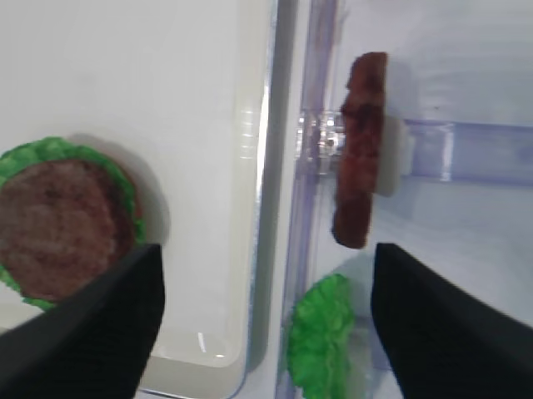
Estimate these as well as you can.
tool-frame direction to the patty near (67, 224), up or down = down
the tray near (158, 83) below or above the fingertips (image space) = above
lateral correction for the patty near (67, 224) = left by 0.123 m
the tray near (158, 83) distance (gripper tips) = 0.182 m
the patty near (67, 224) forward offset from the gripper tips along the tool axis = 0.123 m
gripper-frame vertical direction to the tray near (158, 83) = up
